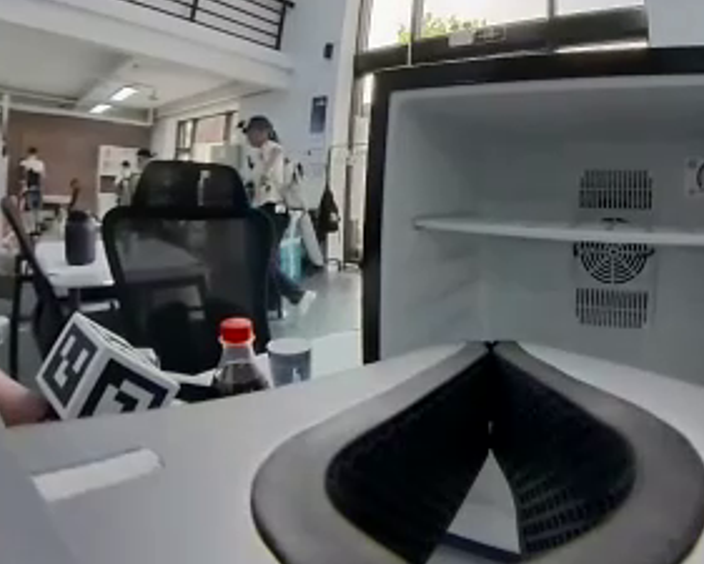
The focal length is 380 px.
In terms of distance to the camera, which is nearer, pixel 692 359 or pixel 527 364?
pixel 527 364

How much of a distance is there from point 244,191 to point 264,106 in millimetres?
4499

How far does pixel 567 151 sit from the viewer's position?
0.383m

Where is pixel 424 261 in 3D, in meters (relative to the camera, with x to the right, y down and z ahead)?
(0.070, -0.018, 0.379)

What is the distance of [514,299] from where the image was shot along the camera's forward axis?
0.475 m

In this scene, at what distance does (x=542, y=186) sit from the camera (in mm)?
415

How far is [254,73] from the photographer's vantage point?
4.547 m

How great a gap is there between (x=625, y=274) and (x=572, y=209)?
0.102 m

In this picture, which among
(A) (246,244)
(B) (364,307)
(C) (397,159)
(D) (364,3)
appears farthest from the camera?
(D) (364,3)

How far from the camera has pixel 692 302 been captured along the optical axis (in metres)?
0.326

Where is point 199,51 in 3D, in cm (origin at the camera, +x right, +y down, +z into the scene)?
(-197.8, -250.6, 405.8)

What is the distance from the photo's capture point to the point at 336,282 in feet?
14.071

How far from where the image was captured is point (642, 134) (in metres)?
0.296

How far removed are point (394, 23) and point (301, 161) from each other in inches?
80.40

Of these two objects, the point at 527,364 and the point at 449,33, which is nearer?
the point at 527,364

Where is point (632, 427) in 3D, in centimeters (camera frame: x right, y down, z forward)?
(5.0, 3.2, 6.1)

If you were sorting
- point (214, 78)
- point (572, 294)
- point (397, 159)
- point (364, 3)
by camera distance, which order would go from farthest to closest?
point (214, 78) → point (364, 3) → point (572, 294) → point (397, 159)

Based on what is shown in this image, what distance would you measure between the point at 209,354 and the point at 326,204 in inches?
131.95

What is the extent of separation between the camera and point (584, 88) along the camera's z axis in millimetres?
200

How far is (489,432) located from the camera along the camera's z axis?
113mm

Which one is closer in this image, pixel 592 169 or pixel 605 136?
pixel 605 136

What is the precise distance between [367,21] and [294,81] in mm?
1233

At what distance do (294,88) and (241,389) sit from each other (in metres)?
4.984
